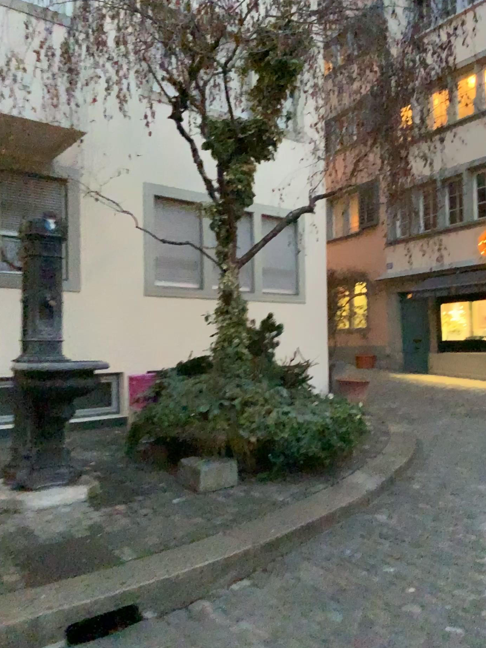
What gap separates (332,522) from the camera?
4015 mm

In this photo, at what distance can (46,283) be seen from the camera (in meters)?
4.33

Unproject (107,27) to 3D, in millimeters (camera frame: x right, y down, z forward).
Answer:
(-774, -1689, 3200)

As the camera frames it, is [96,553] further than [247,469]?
No

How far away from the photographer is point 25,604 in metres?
2.62

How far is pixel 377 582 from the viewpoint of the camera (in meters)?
3.01

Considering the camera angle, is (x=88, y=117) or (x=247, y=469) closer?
(x=88, y=117)

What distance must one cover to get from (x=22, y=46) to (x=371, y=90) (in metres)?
2.38

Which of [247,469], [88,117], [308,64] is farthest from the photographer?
[247,469]

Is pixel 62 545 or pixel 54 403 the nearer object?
pixel 62 545

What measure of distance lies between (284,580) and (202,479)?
1.36m

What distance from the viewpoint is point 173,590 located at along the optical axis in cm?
300

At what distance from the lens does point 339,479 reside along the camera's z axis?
4642 millimetres

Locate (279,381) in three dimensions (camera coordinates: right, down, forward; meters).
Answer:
(0.32, 0.51, 4.97)

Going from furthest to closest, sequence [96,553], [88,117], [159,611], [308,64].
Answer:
[88,117] → [308,64] → [96,553] → [159,611]

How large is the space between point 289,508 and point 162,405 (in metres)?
1.57

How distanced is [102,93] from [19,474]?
2.79 meters

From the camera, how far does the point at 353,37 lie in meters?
3.78

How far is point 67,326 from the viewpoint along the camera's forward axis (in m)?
4.99

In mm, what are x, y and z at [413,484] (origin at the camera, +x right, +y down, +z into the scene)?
(1416, 1333, 4654)

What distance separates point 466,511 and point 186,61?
3.63m

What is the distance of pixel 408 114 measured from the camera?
4.16m

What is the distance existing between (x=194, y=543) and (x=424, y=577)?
129cm
